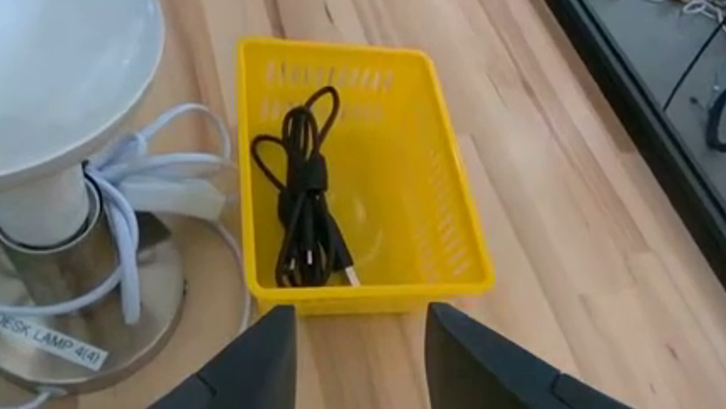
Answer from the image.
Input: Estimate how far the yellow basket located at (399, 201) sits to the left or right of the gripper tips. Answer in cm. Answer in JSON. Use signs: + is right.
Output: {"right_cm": 4.0}
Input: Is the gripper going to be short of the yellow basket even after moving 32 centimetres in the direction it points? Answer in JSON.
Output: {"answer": false}
